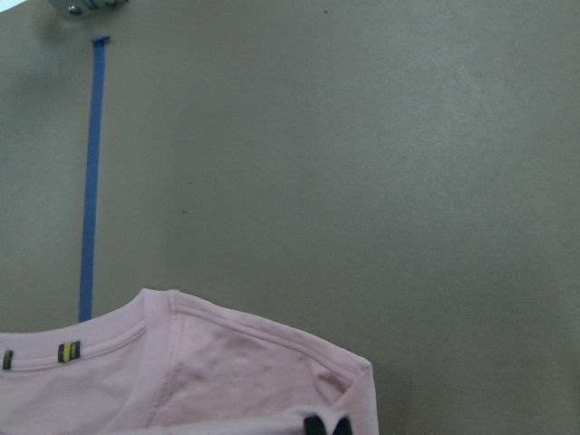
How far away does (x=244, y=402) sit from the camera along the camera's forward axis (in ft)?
0.811

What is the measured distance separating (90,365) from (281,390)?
13.1 centimetres

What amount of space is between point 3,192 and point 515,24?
394 mm

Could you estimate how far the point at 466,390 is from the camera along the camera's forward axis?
0.226 meters

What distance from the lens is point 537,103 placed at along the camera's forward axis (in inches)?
10.14

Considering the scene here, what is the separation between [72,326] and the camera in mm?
287

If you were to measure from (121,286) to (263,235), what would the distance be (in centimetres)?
10.5

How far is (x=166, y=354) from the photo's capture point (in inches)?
10.48

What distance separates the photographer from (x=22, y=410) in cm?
27.8

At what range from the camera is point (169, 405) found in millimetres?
257

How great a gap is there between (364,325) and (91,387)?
0.593 ft

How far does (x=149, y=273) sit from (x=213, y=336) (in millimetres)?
64

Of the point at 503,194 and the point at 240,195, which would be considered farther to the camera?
the point at 240,195

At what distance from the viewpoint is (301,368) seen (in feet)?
0.803

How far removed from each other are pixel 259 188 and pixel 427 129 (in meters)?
0.116

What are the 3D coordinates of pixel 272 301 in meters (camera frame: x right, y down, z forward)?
(-0.012, 0.053, 0.261)

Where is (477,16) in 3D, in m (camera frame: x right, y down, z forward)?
(0.125, -0.134, 0.281)

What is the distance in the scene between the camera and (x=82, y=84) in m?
0.341

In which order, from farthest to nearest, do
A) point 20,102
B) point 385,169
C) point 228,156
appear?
1. point 20,102
2. point 228,156
3. point 385,169

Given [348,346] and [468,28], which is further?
[468,28]

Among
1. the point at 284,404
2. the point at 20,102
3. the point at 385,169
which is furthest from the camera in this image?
the point at 20,102

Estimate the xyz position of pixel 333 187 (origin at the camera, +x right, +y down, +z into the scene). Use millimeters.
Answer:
(28, -19, 272)

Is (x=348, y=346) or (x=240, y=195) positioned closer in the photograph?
(x=348, y=346)
